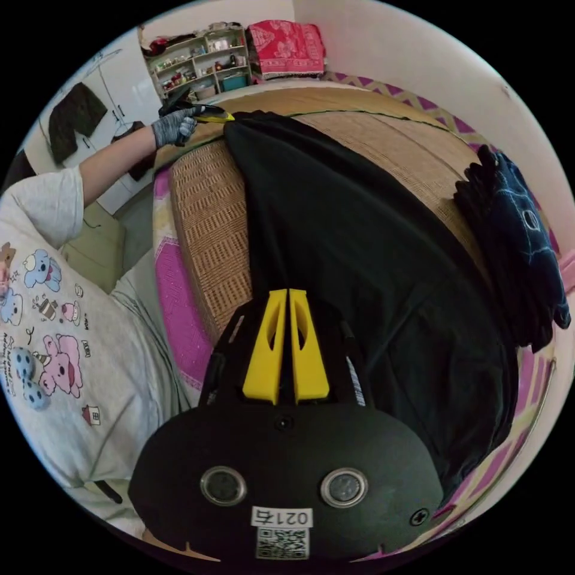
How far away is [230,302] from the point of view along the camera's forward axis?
0.624 ft

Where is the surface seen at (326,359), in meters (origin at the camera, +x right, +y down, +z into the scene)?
(0.019, 0.030, 0.071)

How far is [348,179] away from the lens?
0.22 m

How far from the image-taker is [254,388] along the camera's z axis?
60 millimetres

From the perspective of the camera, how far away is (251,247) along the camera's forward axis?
0.20 meters

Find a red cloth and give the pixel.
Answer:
(287, 39)

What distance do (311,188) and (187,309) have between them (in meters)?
0.24

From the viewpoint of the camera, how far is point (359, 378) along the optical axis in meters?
0.06

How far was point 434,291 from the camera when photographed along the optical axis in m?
0.16

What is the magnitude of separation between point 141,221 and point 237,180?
1988 mm

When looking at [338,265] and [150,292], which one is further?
[150,292]

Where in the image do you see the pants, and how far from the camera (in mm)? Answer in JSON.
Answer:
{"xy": [359, 251], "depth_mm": 182}

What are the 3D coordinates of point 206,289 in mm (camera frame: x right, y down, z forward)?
(-96, -3, 199)

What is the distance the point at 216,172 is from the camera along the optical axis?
0.28 meters

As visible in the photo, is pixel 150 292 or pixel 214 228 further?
pixel 150 292

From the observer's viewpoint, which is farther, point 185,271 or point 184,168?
point 184,168

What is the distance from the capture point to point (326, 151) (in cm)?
25.0

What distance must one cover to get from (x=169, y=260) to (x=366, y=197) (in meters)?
0.31

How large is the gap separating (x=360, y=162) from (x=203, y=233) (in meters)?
0.30
